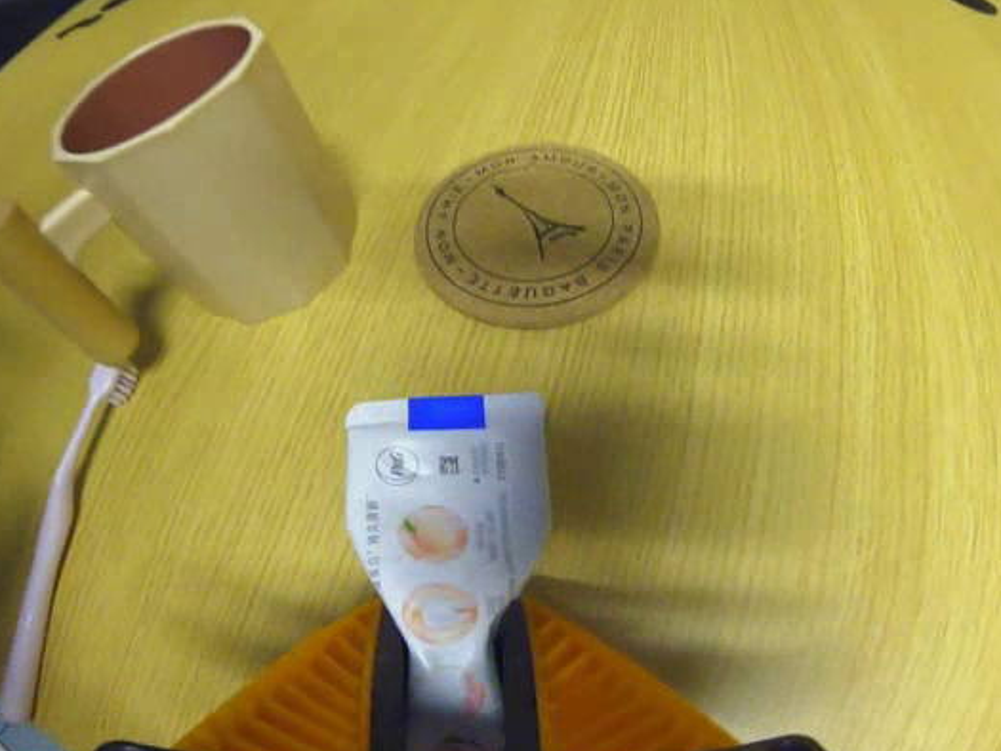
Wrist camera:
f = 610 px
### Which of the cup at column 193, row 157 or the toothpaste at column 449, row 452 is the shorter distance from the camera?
The toothpaste is nearer.

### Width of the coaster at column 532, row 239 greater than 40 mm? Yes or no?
yes

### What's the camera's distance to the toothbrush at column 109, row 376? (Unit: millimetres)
Close to 209 mm.

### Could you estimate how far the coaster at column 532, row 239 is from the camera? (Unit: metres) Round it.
The coaster at column 532, row 239 sits about 0.21 m away.

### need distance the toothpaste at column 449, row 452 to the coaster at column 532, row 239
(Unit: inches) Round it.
Close to 4 in.

